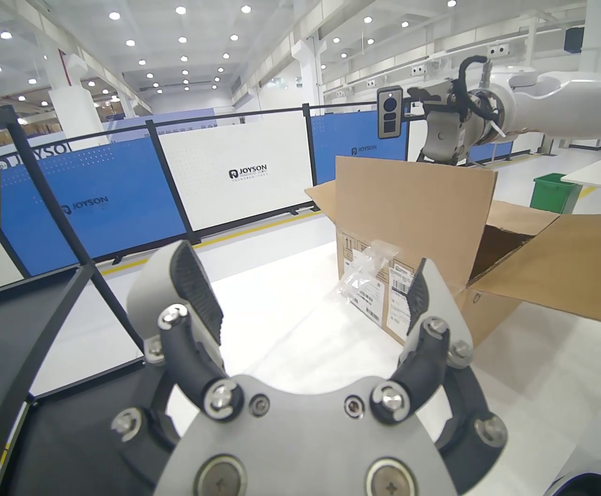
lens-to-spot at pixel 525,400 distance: 257 mm
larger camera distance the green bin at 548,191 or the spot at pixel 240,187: the spot at pixel 240,187
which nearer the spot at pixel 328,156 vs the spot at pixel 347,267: the spot at pixel 347,267
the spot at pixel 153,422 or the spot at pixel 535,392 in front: the spot at pixel 153,422
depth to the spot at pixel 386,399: 54 mm
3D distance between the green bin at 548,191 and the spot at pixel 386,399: 2212 mm
